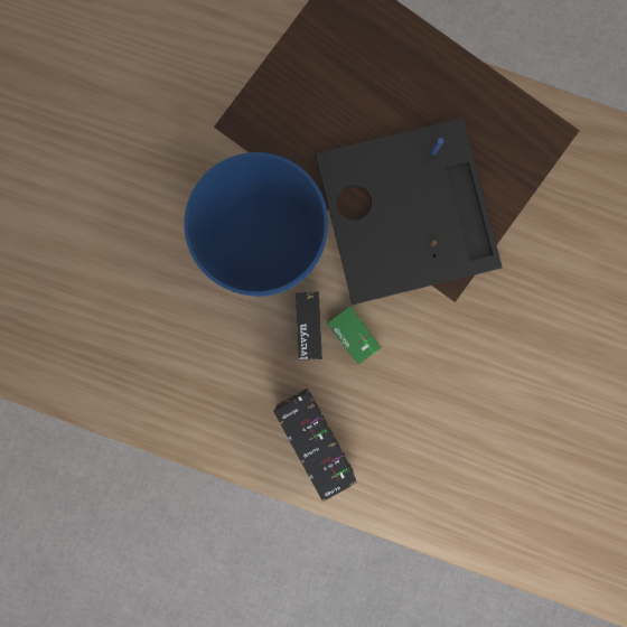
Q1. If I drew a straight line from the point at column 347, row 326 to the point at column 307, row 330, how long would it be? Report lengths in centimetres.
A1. About 7 cm

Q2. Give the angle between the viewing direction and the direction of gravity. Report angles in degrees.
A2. About 2 deg

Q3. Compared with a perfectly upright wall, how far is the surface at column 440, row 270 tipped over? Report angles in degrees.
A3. About 90 deg

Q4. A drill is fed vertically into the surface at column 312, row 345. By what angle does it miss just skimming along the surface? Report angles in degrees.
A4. About 90 deg

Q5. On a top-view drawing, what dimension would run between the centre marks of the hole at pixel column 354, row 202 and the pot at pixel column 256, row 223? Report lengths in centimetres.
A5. About 13 cm

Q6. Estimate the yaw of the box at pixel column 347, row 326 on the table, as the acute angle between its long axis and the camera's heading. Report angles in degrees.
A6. About 37 deg

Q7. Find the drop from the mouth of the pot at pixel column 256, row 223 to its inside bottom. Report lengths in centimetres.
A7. About 9 cm

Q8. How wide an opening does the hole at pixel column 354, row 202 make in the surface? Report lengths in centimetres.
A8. About 5 cm

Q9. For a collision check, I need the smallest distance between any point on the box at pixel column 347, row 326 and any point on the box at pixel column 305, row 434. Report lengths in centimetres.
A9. About 7 cm

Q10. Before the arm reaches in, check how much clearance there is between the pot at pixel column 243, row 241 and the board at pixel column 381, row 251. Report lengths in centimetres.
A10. About 2 cm

